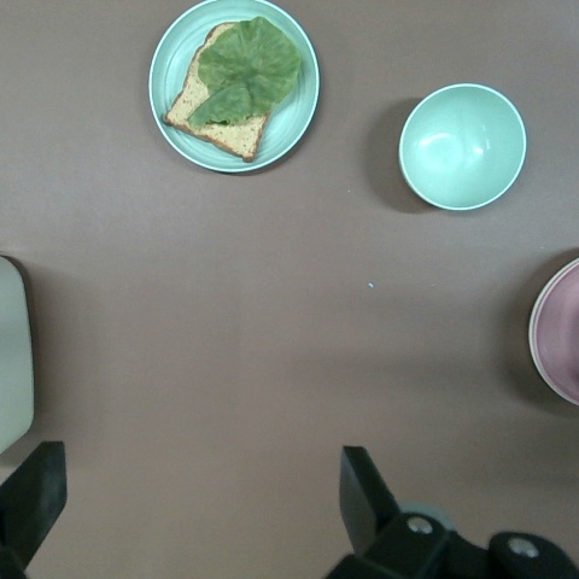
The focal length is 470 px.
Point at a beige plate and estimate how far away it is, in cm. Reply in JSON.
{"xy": [534, 343], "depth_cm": 54.3}
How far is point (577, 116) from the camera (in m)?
0.540
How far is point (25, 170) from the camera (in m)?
0.589
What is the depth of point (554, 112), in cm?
54.1
